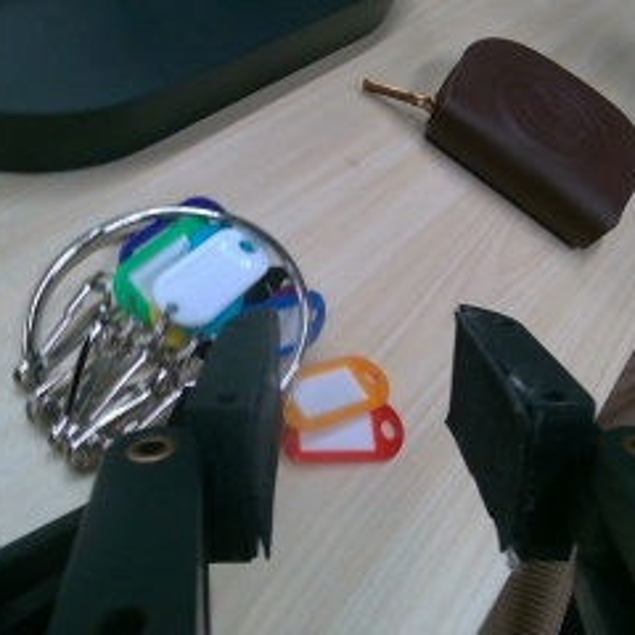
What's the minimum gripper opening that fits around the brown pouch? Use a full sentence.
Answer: The width across the brown pouch works out to 10.1 cm.
